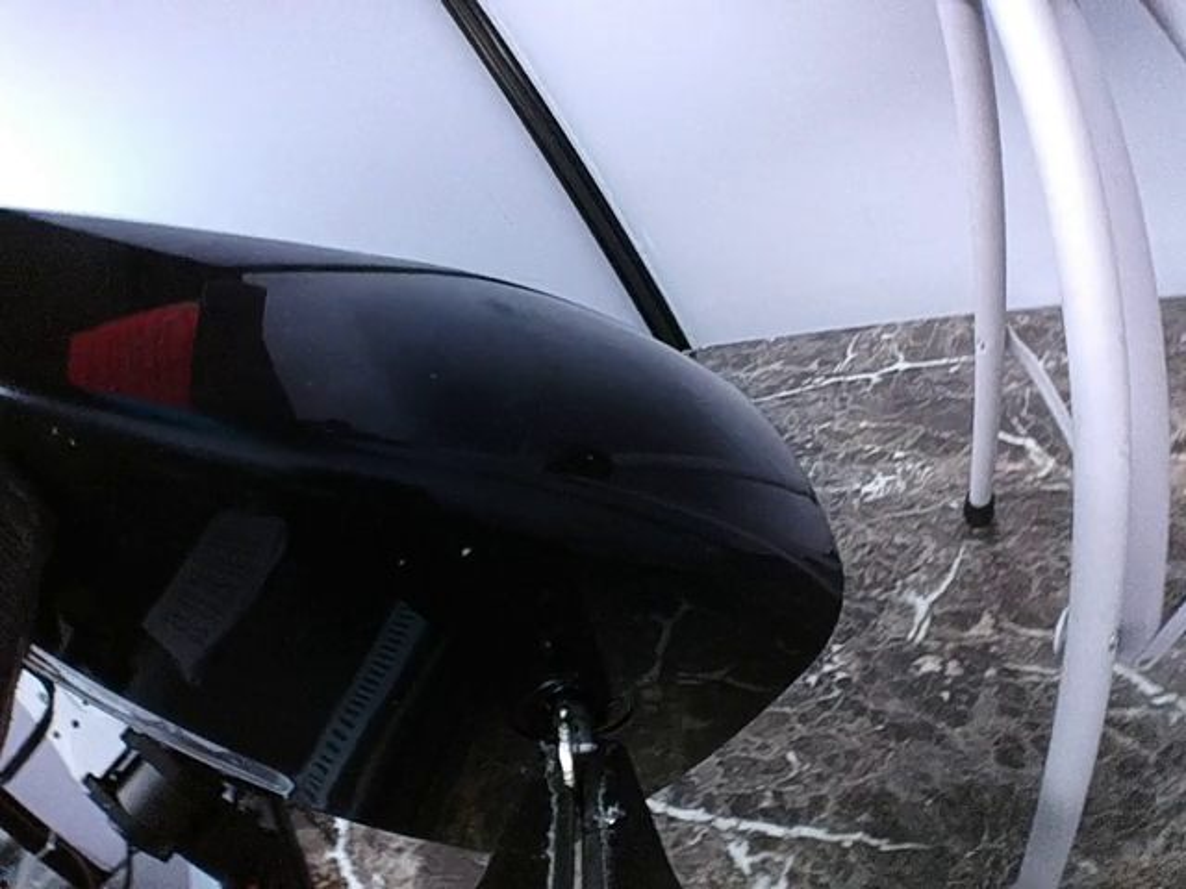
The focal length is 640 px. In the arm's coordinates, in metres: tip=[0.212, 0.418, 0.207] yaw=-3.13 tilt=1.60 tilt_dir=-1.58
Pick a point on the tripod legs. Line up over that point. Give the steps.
Tripod legs: pixel (1096, 371)
Spot straight below the gripper: (578, 768)
Error right in the image ≈ 0.116 m
Error up in the image ≈ 0.025 m
Image right, in the arm's axes = (cos(yaw), sin(yaw)) = (cos(-3.13), sin(-3.13)) = (-1.000, -0.012)
Image up, in the arm's axes = (-sin(yaw), cos(yaw)) = (0.012, -1.000)
Move = error right × image right + error up × image up = 0.116 × (-1.000, -0.012) + 0.025 × (0.012, -1.000) = (-0.116, -0.026) m
Target = tip + move = (0.212, 0.418) + (-0.116, -0.026) = (0.096, 0.392) m
Length of the move = √((-0.116)² + (-0.026)²) = 0.119 m
Lined up before moving (within 0.02 m)? 0.119 ≥ 0.02, so no
